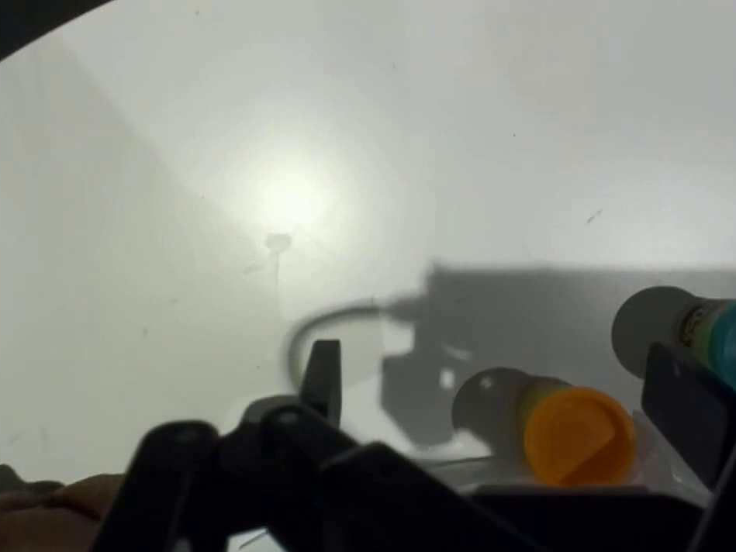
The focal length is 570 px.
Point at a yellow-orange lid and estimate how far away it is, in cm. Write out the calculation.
Location: (580, 425)
Opposite edges: (523, 436), (634, 436)
Size in pixels = 634 − 523 = 111 px
True size ≈ 4.9 cm
Depth = focal length × true size ÷ size in pixels = 570 × 4.9 ÷ 111 = 25.2 cm
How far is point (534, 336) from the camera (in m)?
0.315
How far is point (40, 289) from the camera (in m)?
0.320
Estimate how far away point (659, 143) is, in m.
0.309
